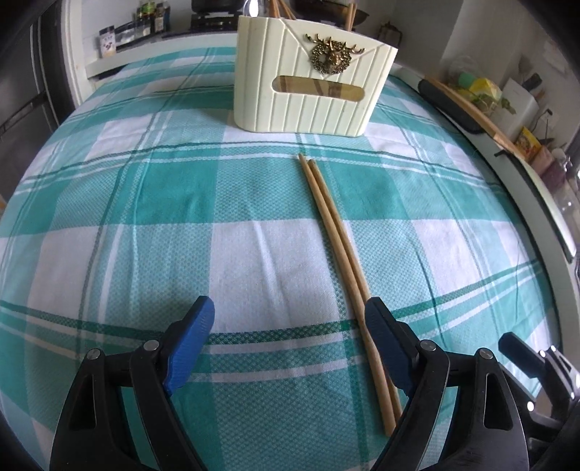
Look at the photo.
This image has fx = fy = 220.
Query: Give me the depth of the surface at (385, 90). Roughly is fine.
Result: Roughly 41cm
Query: In the actual world, the surface at (273, 245) is how far from the surface at (118, 235)? Roughly is fine.
Result: Roughly 12cm
Query: I'd like to know which is nearer the camera: the surface at (213, 212) or the surface at (355, 96).
Result: The surface at (213, 212)
Query: What is the distance between the surface at (213, 212) and the surface at (286, 421), measured point to point? Roughly is fine.
Result: Roughly 14cm
Query: Depth to the surface at (286, 421), please. Roughly is fine.
Result: Roughly 9cm
Query: Estimate the real-world distance between the surface at (385, 90) and the surface at (246, 204). Roughly is fine.
Result: Roughly 49cm
Query: Distance of the surface at (273, 245) from the lens? Roughly is fine.
Result: Roughly 15cm
